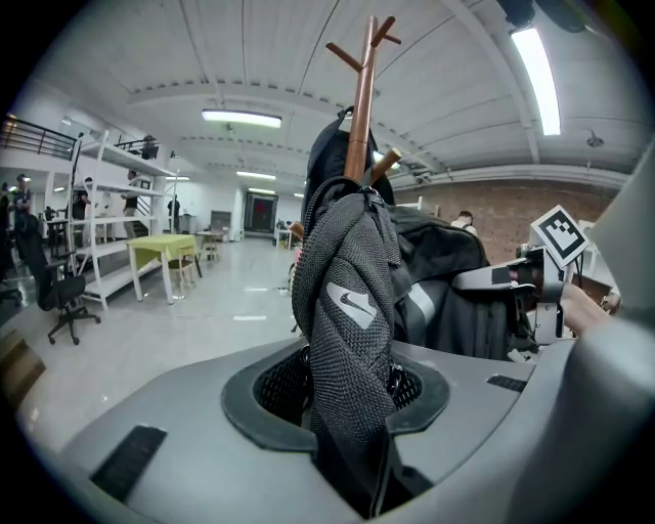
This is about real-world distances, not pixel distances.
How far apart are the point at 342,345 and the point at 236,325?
185.7 cm

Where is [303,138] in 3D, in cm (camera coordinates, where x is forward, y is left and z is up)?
(268.1, 55.4, 254.1)

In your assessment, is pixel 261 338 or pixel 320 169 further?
pixel 261 338

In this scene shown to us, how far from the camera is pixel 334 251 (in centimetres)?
8.7

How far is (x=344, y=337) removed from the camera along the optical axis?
0.224 feet

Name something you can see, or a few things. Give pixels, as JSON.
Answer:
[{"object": "mesh shoulder strap", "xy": [348, 308]}]

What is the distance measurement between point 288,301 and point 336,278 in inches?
87.40

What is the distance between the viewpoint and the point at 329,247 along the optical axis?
8.6 centimetres

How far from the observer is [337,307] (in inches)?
2.95

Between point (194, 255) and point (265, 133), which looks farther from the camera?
point (265, 133)

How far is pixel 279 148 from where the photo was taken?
3.19 meters

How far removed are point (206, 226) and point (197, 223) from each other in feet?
1.20

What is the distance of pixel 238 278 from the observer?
254.3 centimetres

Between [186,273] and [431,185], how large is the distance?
16.947 feet

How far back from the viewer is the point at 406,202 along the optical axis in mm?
3716

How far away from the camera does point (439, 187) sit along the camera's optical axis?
9.406ft

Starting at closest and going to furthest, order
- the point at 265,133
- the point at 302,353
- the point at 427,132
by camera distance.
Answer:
the point at 302,353, the point at 427,132, the point at 265,133

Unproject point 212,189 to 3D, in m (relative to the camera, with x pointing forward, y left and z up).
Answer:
(4.011, 3.787, 2.311)
